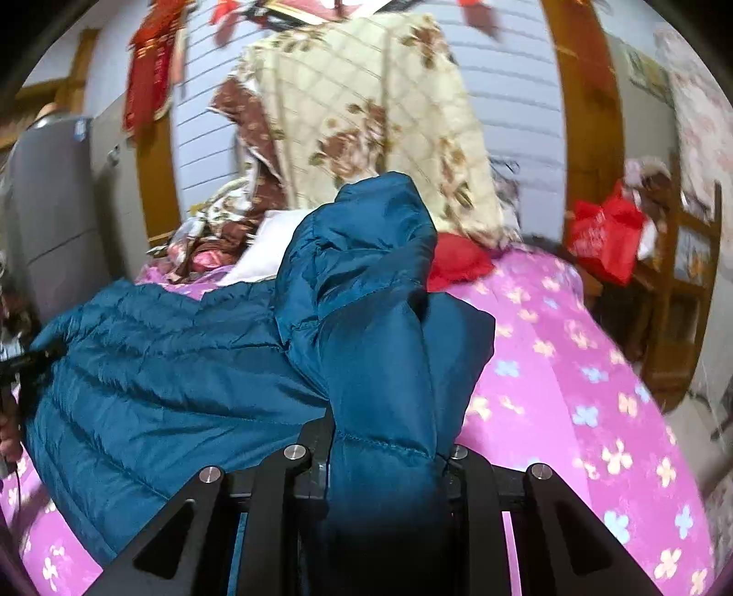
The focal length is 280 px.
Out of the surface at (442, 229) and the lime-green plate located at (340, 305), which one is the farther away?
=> not in frame
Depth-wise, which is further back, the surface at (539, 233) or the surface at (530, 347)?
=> the surface at (539, 233)
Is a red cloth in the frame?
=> yes
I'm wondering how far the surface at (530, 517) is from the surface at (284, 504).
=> around 0.062 m
